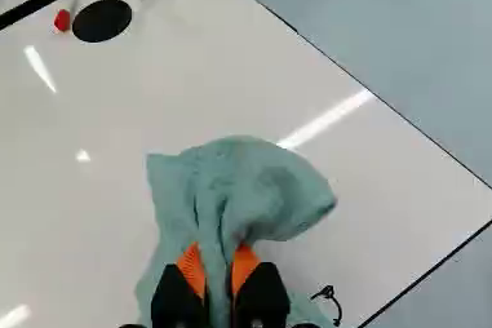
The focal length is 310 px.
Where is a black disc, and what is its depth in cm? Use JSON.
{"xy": [102, 21], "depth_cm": 44.4}
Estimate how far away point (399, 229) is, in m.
0.282
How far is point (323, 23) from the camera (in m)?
1.494
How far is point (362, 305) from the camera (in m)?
0.260
